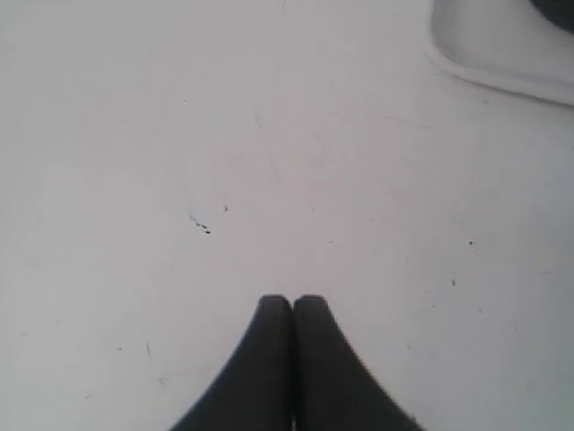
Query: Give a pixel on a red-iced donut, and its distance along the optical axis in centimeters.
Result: Not in frame
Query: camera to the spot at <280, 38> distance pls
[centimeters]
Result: 35.4
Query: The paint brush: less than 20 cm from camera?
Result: Can't see any paint brush
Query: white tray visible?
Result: Yes
